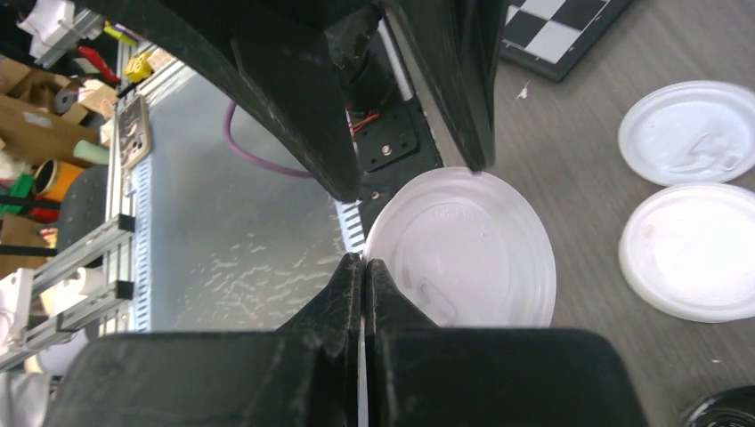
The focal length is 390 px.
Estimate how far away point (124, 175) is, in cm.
71.1
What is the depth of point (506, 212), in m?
0.168
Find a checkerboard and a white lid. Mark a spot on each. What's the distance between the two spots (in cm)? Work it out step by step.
Checkerboard: pixel (554, 28), depth ≈ 36.5 cm
White lid: pixel (687, 239), depth ≈ 25.5 cm
Gap in the image plane ≈ 19.9 cm
Depth gap = 36.5 − 25.5 = 11.0 cm
Distance = √(gap in the image plane² + depth gap²) = √(19.9² + 11.0²) = 22.7 cm
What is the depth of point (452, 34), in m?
0.106
